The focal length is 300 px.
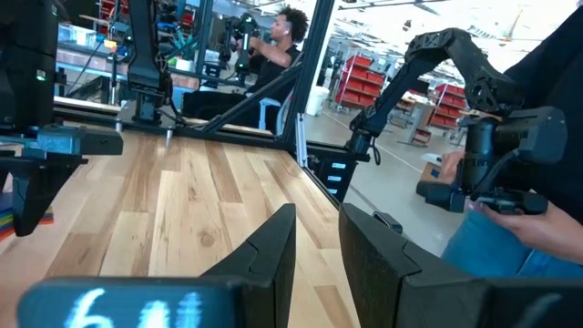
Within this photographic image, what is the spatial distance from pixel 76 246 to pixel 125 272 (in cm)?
6.8

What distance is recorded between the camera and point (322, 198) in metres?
0.60

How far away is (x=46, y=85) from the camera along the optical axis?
25.6 centimetres

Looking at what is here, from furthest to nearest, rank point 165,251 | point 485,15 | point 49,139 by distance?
point 485,15
point 165,251
point 49,139

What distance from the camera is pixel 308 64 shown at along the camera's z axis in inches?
29.60

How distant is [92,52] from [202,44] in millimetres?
622

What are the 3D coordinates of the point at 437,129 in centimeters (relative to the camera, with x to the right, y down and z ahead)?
(237.6, -60.1, 483.9)

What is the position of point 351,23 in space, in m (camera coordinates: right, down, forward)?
(0.835, -2.069, 4.247)

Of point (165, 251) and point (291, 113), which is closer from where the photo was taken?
point (165, 251)

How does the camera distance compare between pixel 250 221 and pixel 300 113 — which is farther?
pixel 300 113

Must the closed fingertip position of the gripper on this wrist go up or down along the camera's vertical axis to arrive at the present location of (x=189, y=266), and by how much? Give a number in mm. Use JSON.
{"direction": "down", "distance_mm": 95}

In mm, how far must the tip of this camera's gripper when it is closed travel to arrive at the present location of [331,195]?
523

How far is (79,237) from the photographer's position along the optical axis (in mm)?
332

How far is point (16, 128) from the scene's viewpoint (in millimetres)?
239

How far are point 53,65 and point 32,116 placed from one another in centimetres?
5.0

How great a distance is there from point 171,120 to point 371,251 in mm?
743

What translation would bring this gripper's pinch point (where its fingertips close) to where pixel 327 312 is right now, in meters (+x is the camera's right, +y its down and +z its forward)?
(0.027, 0.142, 0.213)

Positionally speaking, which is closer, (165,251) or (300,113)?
(165,251)

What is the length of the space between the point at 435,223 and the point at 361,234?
300.2 centimetres

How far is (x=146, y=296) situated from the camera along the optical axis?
0.04 meters

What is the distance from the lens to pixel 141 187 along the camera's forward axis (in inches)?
18.31

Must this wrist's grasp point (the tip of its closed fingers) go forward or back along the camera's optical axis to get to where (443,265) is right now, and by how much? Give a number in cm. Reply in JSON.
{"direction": "back", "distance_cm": 4.7}

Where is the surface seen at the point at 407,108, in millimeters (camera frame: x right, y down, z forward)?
(1804, -908, 4649)

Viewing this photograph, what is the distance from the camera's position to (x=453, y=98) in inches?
178.11

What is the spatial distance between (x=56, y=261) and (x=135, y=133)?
0.43 metres

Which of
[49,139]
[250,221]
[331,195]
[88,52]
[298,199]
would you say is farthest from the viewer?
[88,52]

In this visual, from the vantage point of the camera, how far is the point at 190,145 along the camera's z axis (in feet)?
2.25
